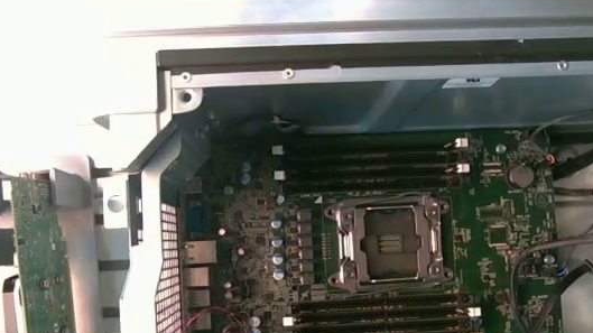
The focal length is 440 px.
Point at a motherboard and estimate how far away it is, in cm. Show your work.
Pixel: (366, 251)
Edge pixels: (192, 300), (508, 300)
Span in pixels = 508 - 192 = 316 px
Actual span ≈ 25.7 cm
Distance from the camera = focal length × actual span / span in pixels = 440 × 25.7 / 316 = 35.8 cm
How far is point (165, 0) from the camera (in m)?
0.385
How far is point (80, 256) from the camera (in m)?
0.368
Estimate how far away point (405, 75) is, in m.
0.217
